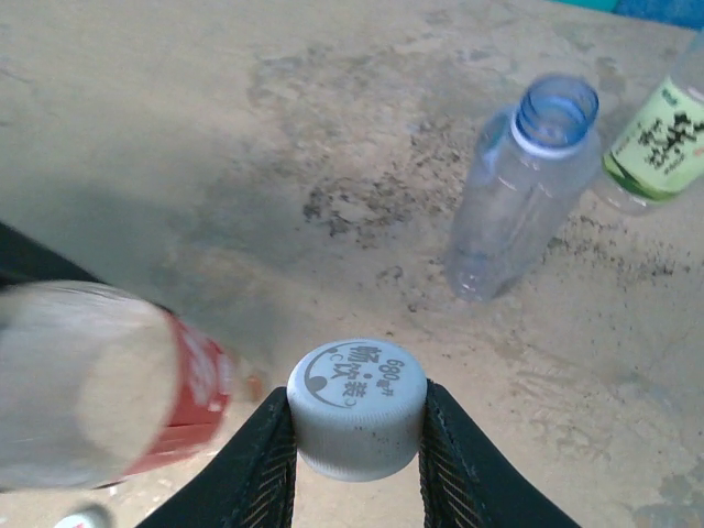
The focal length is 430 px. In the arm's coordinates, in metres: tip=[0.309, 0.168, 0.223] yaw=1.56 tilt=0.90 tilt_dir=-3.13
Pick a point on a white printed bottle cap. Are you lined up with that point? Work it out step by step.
White printed bottle cap: at (359, 403)
Where the gripper would land if it went straight down: (358, 408)
Error right in the image ≈ 0.001 m
Error up in the image ≈ 0.000 m
Image right, in the arm's axes = (cos(yaw), sin(yaw)) = (cos(1.56), sin(1.56)) = (0.011, 1.000)
Image up, in the arm's axes = (-sin(yaw), cos(yaw)) = (-1.000, 0.011)
Move = error right * image right + error up * image up = 0.001 * (0.011, 1.000) + 0.000 * (-1.000, 0.011) = (0.000, 0.001) m
Goal = tip + move = (0.309, 0.168) + (0.000, 0.001) = (0.309, 0.169) m
Distance to move = sqrt(0.000^2 + 0.001^2) = 0.001 m
Lined up (within 0.02 m)? 0.001 < 0.02, so yes
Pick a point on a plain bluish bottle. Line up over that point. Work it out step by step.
Plain bluish bottle: at (526, 180)
Where the gripper would land if it went straight down: (358, 408)
Error right in the image ≈ 0.072 m
Error up in the image ≈ 0.101 m
Image right, in the arm's axes = (cos(yaw), sin(yaw)) = (cos(1.56), sin(1.56)) = (0.011, 1.000)
Image up, in the arm's axes = (-sin(yaw), cos(yaw)) = (-1.000, 0.011)
Move = error right * image right + error up * image up = 0.072 * (0.011, 1.000) + 0.101 * (-1.000, 0.011) = (-0.100, 0.073) m
Goal = tip + move = (0.309, 0.168) + (-0.100, 0.073) = (0.209, 0.241) m
Distance to move = sqrt((-0.100)^2 + 0.073^2) = 0.124 m
Lined up already (within 0.02 m)? 0.124 >= 0.02, so no
